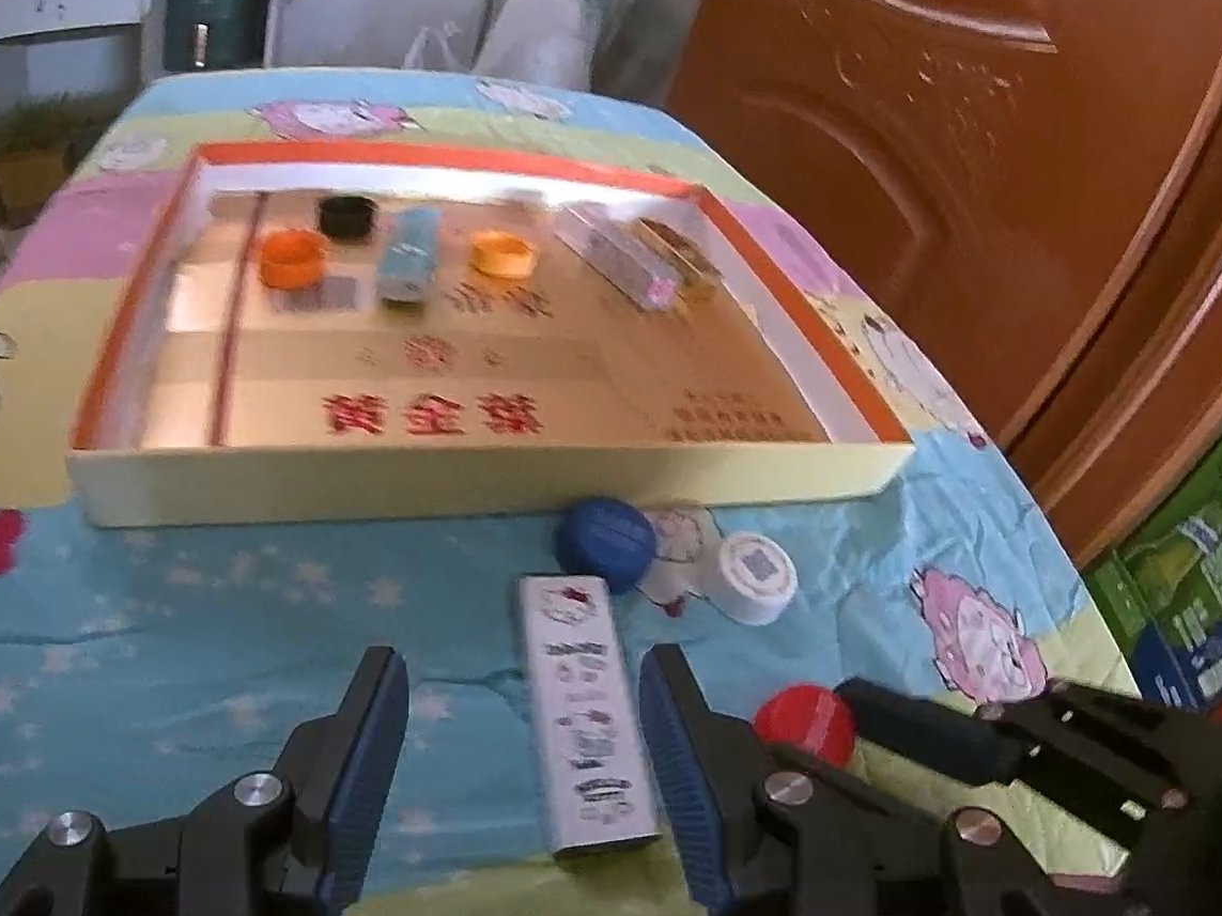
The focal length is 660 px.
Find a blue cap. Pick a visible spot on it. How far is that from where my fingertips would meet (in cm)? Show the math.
Where the fingertips would meet: at (527, 664), depth ≈ 13.1 cm
Blue cap: at (602, 539), depth ≈ 19.4 cm
Forward = object depth − fingertip depth = 19.4 − 13.1 = 6.3 cm
Right of the fingertips ≈ 2.2 cm
Down from the fingertips ≈ -2.1 cm
Total distance = √(forward² + right² + down²) = √(6.3² + 2.2² + (-2.1)²) = 7.0 cm
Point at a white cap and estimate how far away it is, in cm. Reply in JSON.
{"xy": [745, 573], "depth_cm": 19.9}
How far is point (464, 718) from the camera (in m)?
0.162
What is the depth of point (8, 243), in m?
1.251
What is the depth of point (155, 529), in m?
0.172
